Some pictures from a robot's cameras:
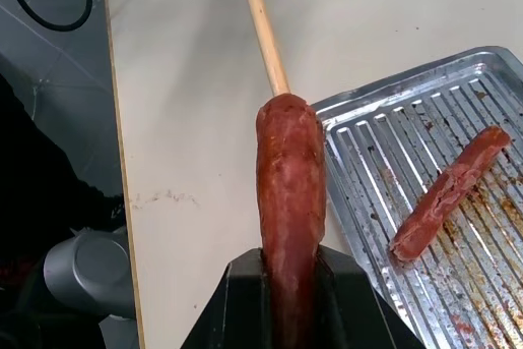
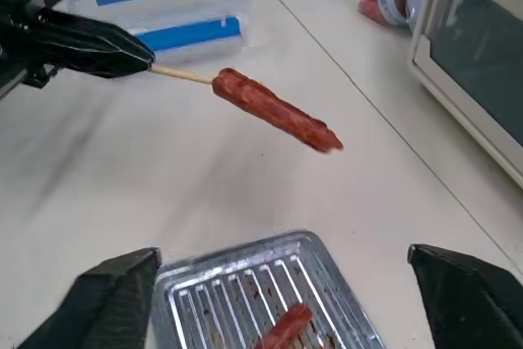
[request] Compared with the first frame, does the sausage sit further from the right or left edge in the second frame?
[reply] Right.
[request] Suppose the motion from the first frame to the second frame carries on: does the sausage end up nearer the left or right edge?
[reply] Left.
